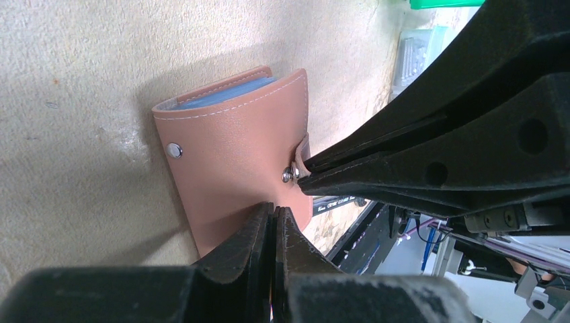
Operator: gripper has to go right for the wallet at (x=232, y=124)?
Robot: No
